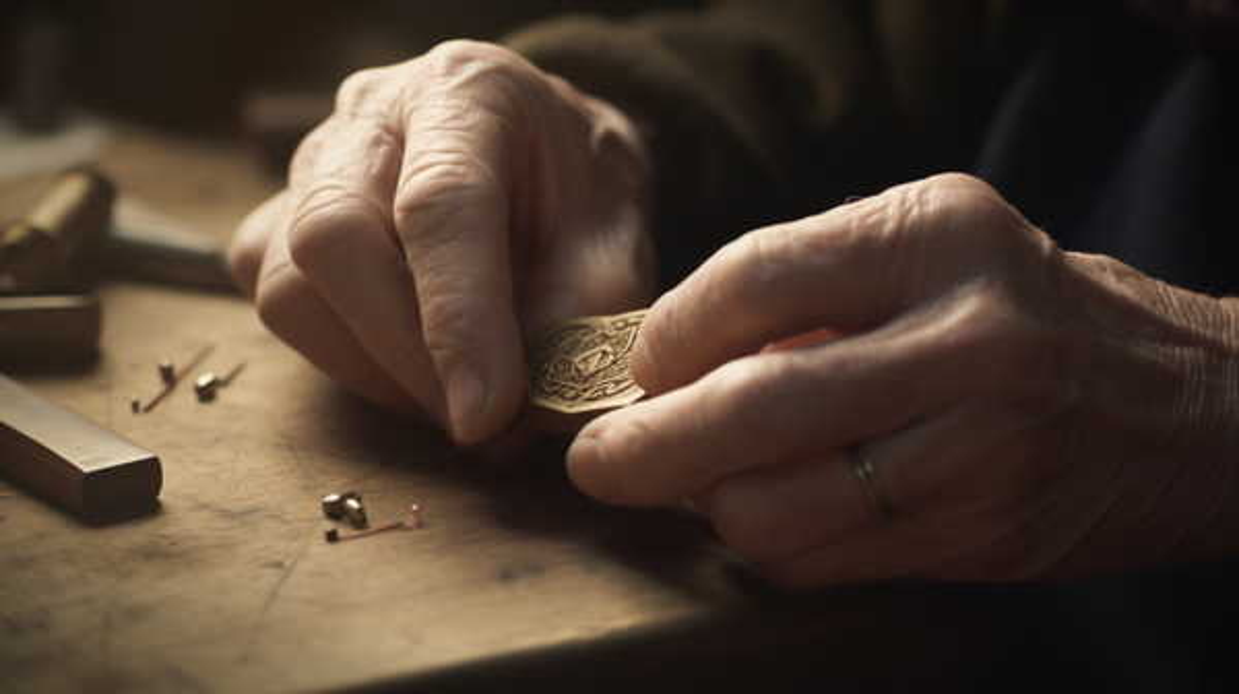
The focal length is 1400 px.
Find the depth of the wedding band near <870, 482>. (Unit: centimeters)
Approx. 27.7 cm.
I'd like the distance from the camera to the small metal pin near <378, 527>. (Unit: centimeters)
Approx. 30.8 cm.
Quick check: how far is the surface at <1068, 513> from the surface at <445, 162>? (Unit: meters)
Approx. 0.162 m.
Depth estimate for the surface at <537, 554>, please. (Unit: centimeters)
Approx. 29.9 cm.
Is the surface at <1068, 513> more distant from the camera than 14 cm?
Yes.
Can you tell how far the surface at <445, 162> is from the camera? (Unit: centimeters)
Approx. 33.6 cm.
